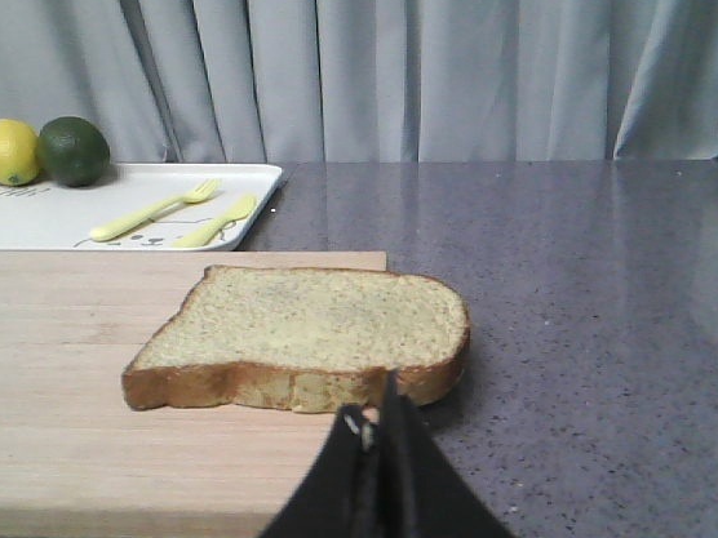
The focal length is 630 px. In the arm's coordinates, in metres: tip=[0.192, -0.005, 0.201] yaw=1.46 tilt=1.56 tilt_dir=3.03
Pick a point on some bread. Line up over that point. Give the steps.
Bread: pixel (301, 339)
Where the gripper would land: below the picture
Error right in the picture ≈ -0.035 m
Error up in the picture ≈ 0.154 m
Picture right, in the arm's axes = (cos(yaw), sin(yaw)) = (cos(1.46), sin(1.46)) = (0.111, 0.994)
Picture up, in the arm's axes = (-sin(yaw), cos(yaw)) = (-0.994, 0.111)
Move = error right × picture right + error up × picture up = -0.035 × (0.111, 0.994) + 0.154 × (-0.994, 0.111) = (-0.157, -0.018) m
Goal = tip + move = (0.192, -0.005) + (-0.157, -0.018) = (0.035, -0.023) m
Length of the move = √((-0.157)² + (-0.018)²) = 0.158 m
Lined up before the move (within 0.02 m)? 0.158 ≥ 0.02, so no
